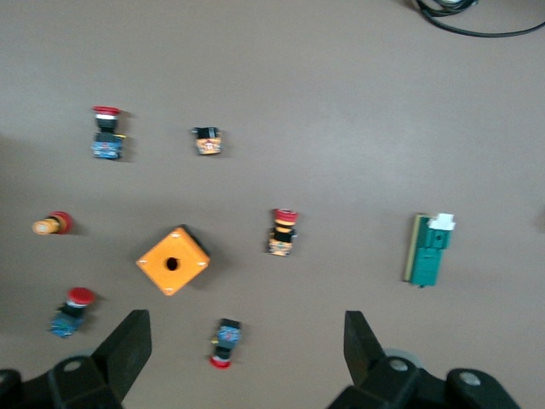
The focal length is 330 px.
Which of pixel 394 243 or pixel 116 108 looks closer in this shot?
pixel 116 108

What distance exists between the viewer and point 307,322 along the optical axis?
594mm

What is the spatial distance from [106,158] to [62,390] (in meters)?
0.49

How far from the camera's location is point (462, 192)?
580mm

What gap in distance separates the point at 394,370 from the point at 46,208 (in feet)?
1.96

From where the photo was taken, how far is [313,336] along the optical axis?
0.60 m

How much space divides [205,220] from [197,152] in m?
0.11

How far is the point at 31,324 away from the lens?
560 millimetres

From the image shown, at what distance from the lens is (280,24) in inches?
20.49

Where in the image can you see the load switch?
(428,249)

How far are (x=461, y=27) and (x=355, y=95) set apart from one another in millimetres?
206

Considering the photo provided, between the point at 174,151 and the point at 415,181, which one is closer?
the point at 174,151

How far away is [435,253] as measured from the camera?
0.56 meters

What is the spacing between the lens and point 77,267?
55.2 centimetres

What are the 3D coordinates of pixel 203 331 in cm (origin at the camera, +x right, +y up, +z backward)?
(-12.7, -21.7, -58.2)

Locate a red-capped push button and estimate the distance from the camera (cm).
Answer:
[224, 342], 56.0 cm

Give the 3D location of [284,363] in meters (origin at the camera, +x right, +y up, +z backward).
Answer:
(0.018, -0.284, -0.602)

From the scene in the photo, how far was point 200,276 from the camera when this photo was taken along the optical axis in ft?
1.86

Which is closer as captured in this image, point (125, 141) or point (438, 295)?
point (125, 141)
